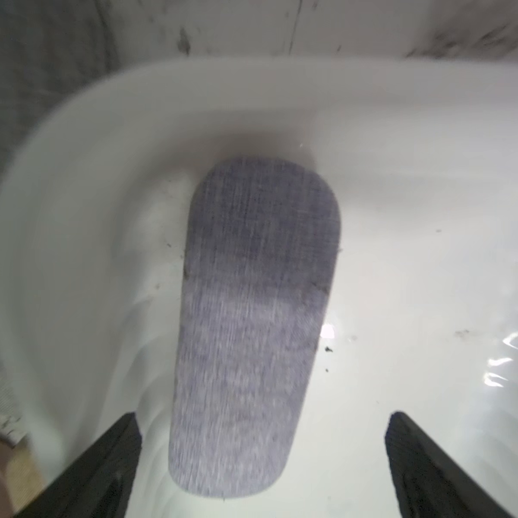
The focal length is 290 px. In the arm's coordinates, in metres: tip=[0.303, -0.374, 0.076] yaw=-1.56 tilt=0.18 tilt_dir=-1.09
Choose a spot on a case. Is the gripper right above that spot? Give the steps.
Case: at (255, 322)
Where the gripper would land: (246, 374)
Offset right in the image: about 0.004 m
Offset up in the image: about 0.023 m
Image right, in the arm's axes = (cos(yaw), sin(yaw)) = (cos(-1.56), sin(-1.56)) = (0.011, -1.000)
Image up, in the arm's axes = (-sin(yaw), cos(yaw)) = (1.000, 0.011)
Move = offset right * image right + offset up * image up = 0.004 * (0.011, -1.000) + 0.023 * (1.000, 0.011) = (0.023, -0.004) m
Target = tip + move = (0.303, -0.374) + (0.023, -0.004) = (0.326, -0.378) m
Length of the move = sqrt(0.023^2 + (-0.004)^2) = 0.023 m
Lined up (within 0.02 m)? 0.023 >= 0.02, so no
